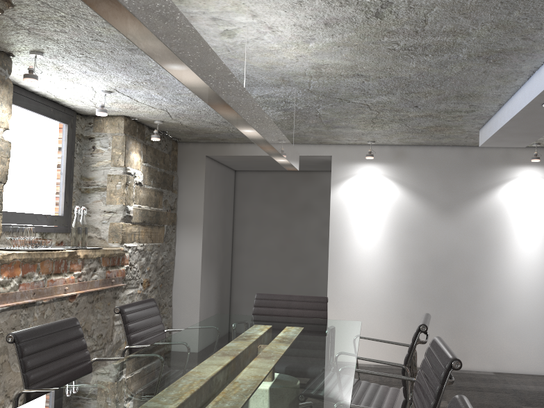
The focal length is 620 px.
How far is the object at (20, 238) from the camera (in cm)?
374.2
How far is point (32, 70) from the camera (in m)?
3.265
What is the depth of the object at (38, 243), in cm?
395.5
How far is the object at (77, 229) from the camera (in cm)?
435.6
